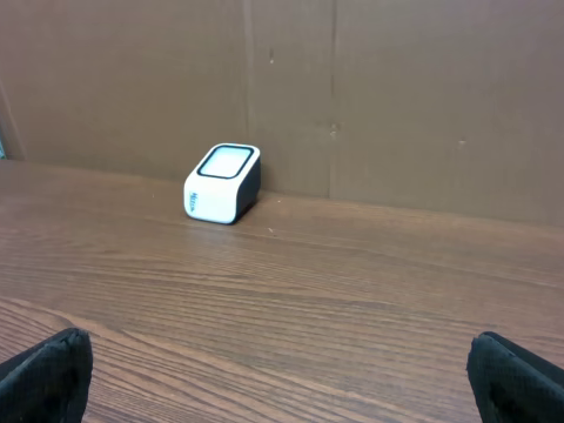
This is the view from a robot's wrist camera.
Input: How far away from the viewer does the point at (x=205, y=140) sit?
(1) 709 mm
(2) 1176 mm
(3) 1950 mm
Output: 1
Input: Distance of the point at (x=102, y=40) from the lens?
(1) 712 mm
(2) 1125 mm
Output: 1
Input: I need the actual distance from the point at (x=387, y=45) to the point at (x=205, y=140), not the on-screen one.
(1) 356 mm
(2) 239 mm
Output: 1
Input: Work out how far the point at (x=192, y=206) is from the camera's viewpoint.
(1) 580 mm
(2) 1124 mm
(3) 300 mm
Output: 1
